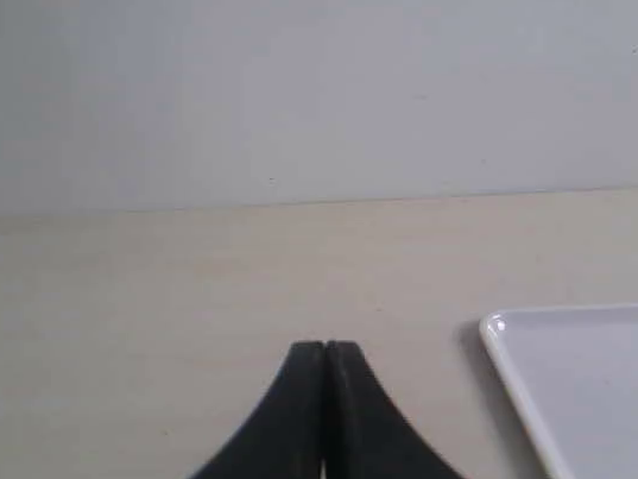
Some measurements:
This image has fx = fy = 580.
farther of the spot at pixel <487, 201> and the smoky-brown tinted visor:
no smoky-brown tinted visor in this image
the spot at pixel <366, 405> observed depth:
9.0 cm
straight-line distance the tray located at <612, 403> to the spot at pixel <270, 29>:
45.0 cm
